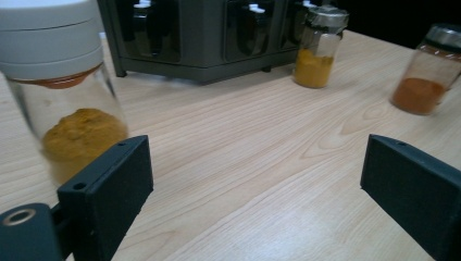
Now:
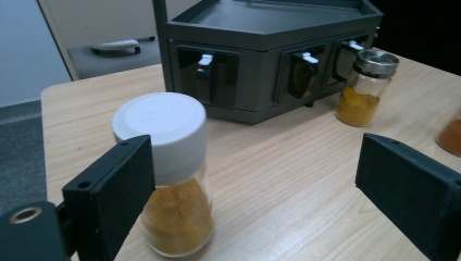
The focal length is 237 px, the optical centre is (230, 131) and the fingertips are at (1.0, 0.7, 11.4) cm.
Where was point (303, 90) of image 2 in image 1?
[253, 44]
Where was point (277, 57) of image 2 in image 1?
[221, 3]
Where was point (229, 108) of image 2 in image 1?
[175, 64]
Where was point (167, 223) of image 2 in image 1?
[66, 148]
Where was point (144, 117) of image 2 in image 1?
out of view
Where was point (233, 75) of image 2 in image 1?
[172, 22]
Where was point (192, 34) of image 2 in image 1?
out of view
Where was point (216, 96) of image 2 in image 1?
[161, 52]
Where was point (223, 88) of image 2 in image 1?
[167, 42]
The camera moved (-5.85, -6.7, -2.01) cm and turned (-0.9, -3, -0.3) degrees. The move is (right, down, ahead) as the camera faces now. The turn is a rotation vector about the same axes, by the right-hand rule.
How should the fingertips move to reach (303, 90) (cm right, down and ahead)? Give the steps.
In image 1: (253, 44)
Lens distortion: small
Corrected for the turn = (253, 44) rotated by (0.9, 3, 0.3) degrees = (266, 39)
Parallax in y = 39 − 90 = -51 px
Pixels from centre = 39 − 131 = -92 px
Depth = (focal length × move down − pixels from centre × move ahead) ÷ parallax = (237 × (-6.7) − (-92) × (-2.01)) ÷ (-51) = (-1587.9 − 184.92) ÷ (-51) = -1772.82 ÷ (-51) = 34.8 cm
Right of the camera = (x − centre x) × depth ÷ focal length = (303 − 230) × 34.8 ÷ 237 = 10.7 cm
Down from the camera = (y − centre y) × depth ÷ focal length = (90 − 131) × 34.8 ÷ 237 = -6.0 cm
From the fingertips = (right, down, depth) − fingertips = (10.7, -6.0, 34.8) − (1.0, 0.7, 11.4) = (9.7, -6.7, 23.4) cm
Between the fingers? no
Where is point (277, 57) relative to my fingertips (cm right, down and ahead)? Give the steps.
In image 1: (221, 3)
Lens distortion: small
Corrected for the turn = (221, 3) rotated by (0.9, 3, 0.3) degrees = (234, -2)
Parallax in y = -2 − 57 = -59 px
Pixels from centre = -2 − 131 = -133 px
Depth = (focal length × move down − pixels from centre × move ahead) ÷ parallax = (237 × (-6.7) − (-133) × (-2.01)) ÷ (-59) = (-1587.9 − 267.33) ÷ (-59) = -1855.23 ÷ (-59) = 31.4 cm
Right of the camera = (x − centre x) × depth ÷ focal length = (277 − 230) × 31.4 ÷ 237 = 6.2 cm
Down from the camera = (y − centre y) × depth ÷ focal length = (57 − 131) × 31.4 ÷ 237 = -9.8 cm
From the fingertips = (right, down, depth) − fingertips = (6.2, -9.8, 31.4) − (1.0, 0.7, 11.4) = (5.2, -10.5, 20.0) cm
Between the fingers? no
